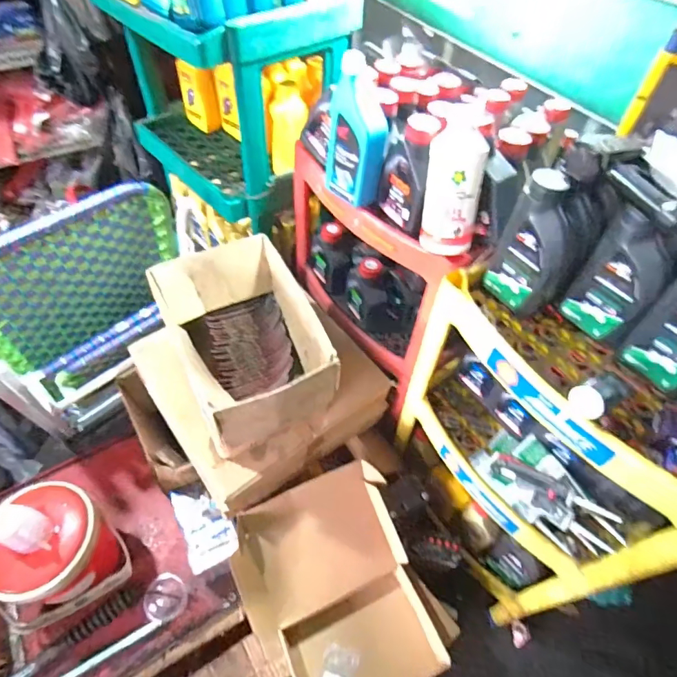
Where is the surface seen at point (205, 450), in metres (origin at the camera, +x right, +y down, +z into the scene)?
(-0.286, 0.240, 0.928)

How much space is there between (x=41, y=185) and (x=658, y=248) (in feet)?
6.58

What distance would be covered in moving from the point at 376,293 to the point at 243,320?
1.116ft

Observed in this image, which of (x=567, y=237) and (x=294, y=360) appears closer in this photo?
(x=567, y=237)

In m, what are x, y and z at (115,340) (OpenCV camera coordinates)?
(-0.550, 0.005, 1.058)

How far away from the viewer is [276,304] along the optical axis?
1.02m

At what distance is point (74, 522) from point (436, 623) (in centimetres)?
87.9

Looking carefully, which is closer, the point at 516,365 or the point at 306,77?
the point at 516,365

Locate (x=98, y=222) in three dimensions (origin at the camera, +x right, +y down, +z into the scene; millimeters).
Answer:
(-524, -254, 934)

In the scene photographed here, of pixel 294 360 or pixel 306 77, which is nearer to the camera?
pixel 294 360

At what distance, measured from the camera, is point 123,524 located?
120.9 cm

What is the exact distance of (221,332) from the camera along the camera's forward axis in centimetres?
103.7

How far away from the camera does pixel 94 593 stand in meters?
1.02

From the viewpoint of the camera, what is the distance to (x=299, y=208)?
1.13m

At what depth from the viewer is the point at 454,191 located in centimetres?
71.2

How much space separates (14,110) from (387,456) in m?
1.65

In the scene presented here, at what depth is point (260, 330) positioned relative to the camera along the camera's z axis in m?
1.03

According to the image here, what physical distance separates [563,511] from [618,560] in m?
0.13

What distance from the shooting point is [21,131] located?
1.43 m

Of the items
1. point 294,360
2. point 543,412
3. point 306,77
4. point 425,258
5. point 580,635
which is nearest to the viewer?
point 543,412

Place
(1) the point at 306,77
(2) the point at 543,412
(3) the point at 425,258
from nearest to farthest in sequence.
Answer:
(2) the point at 543,412 < (3) the point at 425,258 < (1) the point at 306,77

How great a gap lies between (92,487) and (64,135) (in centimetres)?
121.1

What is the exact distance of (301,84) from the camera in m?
1.05
